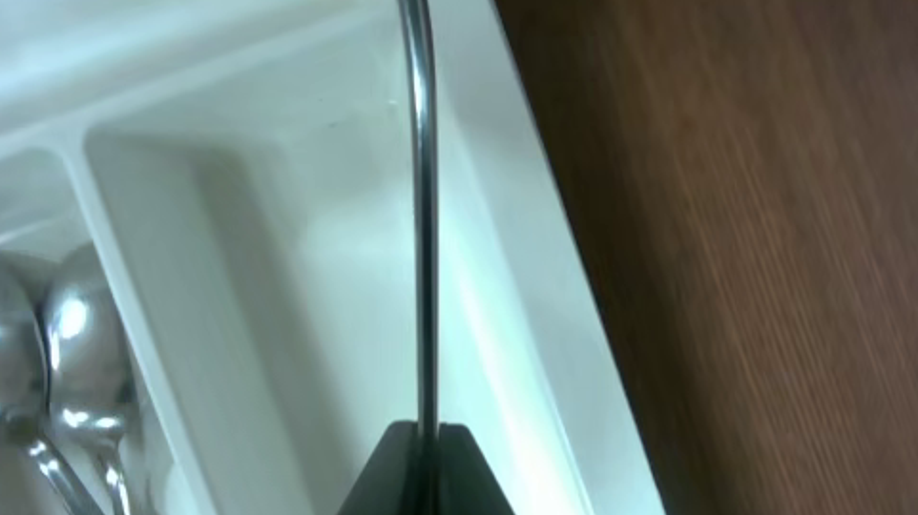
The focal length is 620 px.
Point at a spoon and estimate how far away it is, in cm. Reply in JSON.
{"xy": [92, 401], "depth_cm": 20.3}
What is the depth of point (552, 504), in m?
0.214
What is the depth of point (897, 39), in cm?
22.5
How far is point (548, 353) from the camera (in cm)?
17.0
